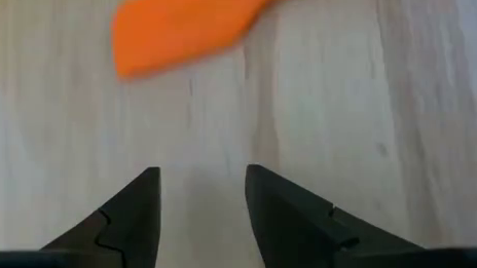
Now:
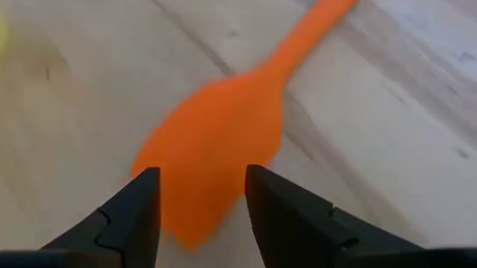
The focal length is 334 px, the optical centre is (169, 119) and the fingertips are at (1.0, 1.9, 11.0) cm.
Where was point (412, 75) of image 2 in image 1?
[407, 55]
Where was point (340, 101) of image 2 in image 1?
[314, 38]
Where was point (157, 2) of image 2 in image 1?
out of view
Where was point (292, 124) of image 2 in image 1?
[254, 36]
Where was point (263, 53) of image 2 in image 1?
out of view
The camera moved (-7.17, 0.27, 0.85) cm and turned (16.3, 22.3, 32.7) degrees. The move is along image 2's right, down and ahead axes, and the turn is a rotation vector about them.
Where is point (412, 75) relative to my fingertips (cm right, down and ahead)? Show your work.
Match in image 1: (407, 55)
Lens distortion: small
Without the rotation = (407, 55) rotated by (-16.3, -22.3, -32.7) degrees = (214, 86)
Disparity in x = 214 − 412 = -198 px
Pixels from centre = 214 − 169 = 45 px
Depth = (focal length × move right − pixels from centre × move ahead) / disparity = (334 × (-7.17) − 45 × 0.85) / (-198) = (-2394.78 − 38.25) / (-198) = -2433.03 / (-198) = 12.3 cm
Right of the camera ≈ 9.1 cm
Down from the camera ≈ -1.7 cm
From the fingertips = (right, down, depth) − fingertips = (9.1, -1.7, 12.3) − (1.0, 1.9, 11.0) = (8.1, -3.6, 1.3) cm
Between the fingers? no
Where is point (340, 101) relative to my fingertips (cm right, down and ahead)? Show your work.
Match in image 1: (314, 38)
Lens distortion: small
Without the rotation = (314, 38) rotated by (-16.3, -22.3, -32.7) degrees = (145, 109)
Disparity in x = 145 − 340 = -195 px
Pixels from centre = 145 − 169 = -24 px
Depth = (focal length × move right − pixels from centre × move ahead) / disparity = (334 × (-7.17) − (-24) × 0.85) / (-195) = (-2394.78 − (-20.4)) / (-195) = -2374.38 / (-195) = 12.2 cm
Right of the camera = (x − centre x) × depth / focal length = (340 − 169) × 12.2 / 334 = 6.2 cm
Down from the camera = (y − centre y) × depth / focal length = (101 − 119) × 12.2 / 334 = -0.7 cm
From the fingertips = (right, down, depth) − fingertips = (6.2, -0.7, 12.2) − (1.0, 1.9, 11.0) = (5.2, -2.6, 1.2) cm
Between the fingers? no
